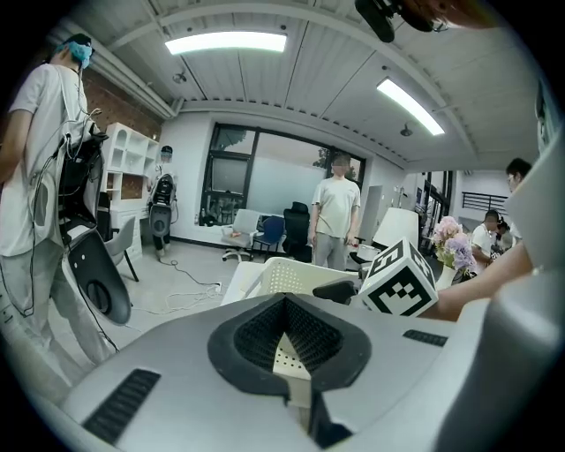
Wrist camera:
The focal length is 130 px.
(1) Point 340,236 is it farther from camera than point 245,229? Format: JSON
Solution: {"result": false}
(2) Which is closer to the camera if you compare point 289,197 and point 226,263? Format: JSON
Solution: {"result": "point 226,263"}
(3) Need depth of point 399,193 from the camera. Measure in metres. Format: JSON
Solution: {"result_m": 2.31}
(4) Which of these is closer to the viewer: point 302,176 or point 346,225? Format: JSON
Solution: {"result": "point 346,225"}
